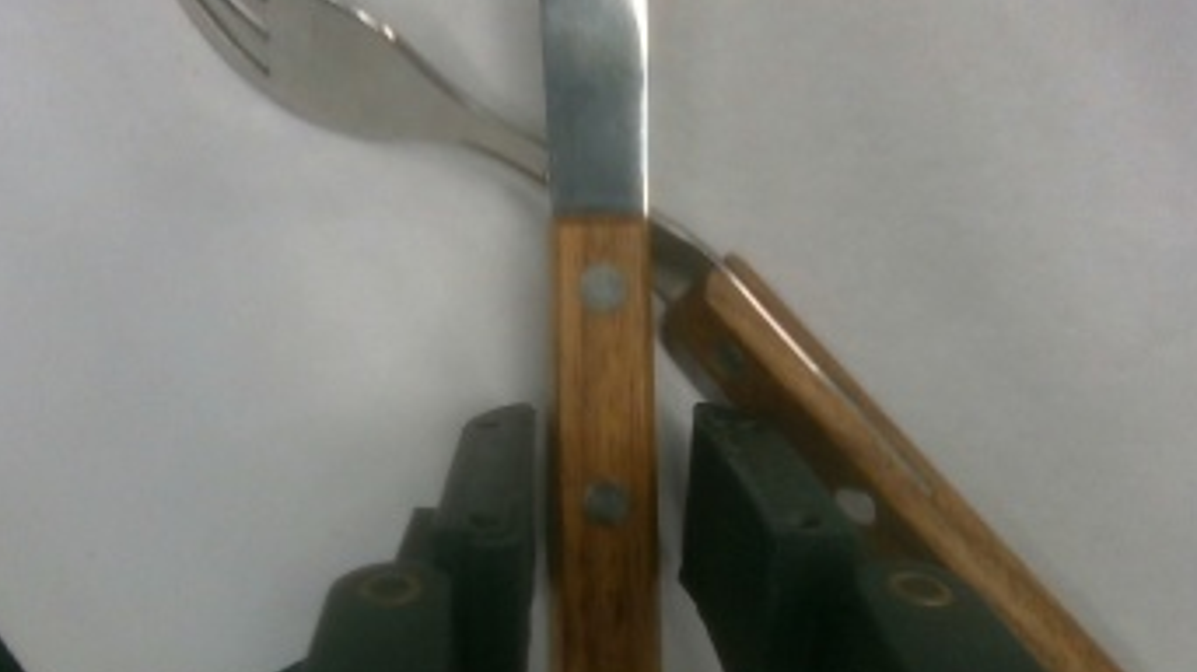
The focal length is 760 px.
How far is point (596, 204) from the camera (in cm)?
8.6
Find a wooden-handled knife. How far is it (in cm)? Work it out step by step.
Pixel: (600, 397)
Edges: (554, 413), (652, 412)
Span in pixels = sqrt((652 - 554)**2 + (413 - 412)**2) = 98 px
Real span ~ 1.1 cm
Depth = focal length * real span / span in pixels = 760 * 1.1 / 98 = 8.5 cm
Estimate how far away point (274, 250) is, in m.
0.111
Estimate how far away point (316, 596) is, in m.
0.112
